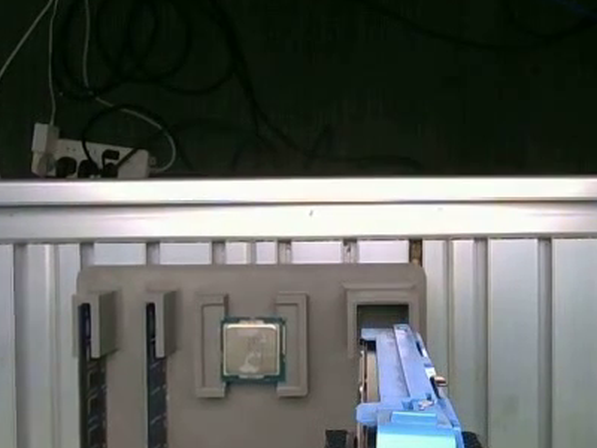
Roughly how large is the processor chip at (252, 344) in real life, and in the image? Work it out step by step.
True size ≈ 3.4 cm
Endpoints: (252, 320), (252, 380)
Size in pixels = 380 - 320 = 60 px
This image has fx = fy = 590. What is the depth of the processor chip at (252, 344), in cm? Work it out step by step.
Depth = focal length * true size / size in pixels = 590 * 3.4 / 60 = 33.4 cm
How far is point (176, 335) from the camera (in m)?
0.339
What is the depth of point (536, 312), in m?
0.359
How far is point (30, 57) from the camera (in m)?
1.161
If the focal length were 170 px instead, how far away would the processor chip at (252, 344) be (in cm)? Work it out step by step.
Depth = focal length * true size / size in pixels = 170 * 3.4 / 60 = 9.6 cm
